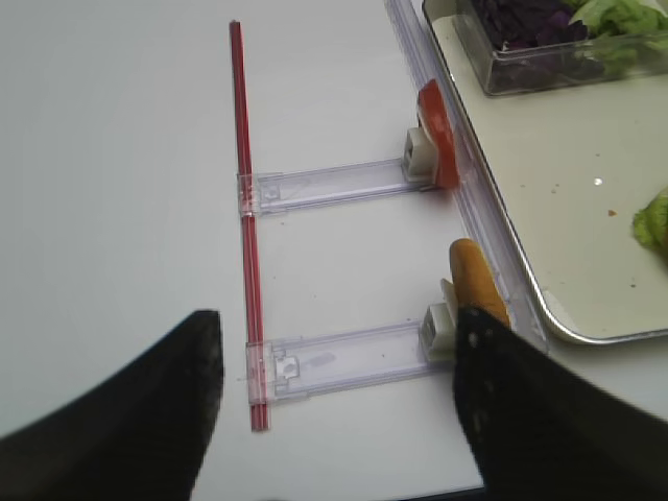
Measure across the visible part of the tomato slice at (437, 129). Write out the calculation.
Actual span ≈ 8.0 cm
Edge pixels: (427, 84), (450, 188)
Apparent span = sqrt((450 - 427)^2 + (188 - 84)^2) = 107 px
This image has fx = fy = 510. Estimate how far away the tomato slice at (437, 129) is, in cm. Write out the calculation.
Distance from the camera = focal length * actual span / apparent span = 510 * 8.0 / 107 = 38.1 cm
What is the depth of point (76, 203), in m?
0.409
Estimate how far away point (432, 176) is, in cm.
38.6
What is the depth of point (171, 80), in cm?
48.3
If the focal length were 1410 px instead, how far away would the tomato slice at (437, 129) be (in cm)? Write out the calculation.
Distance from the camera = focal length * actual span / apparent span = 1410 * 8.0 / 107 = 105.4 cm
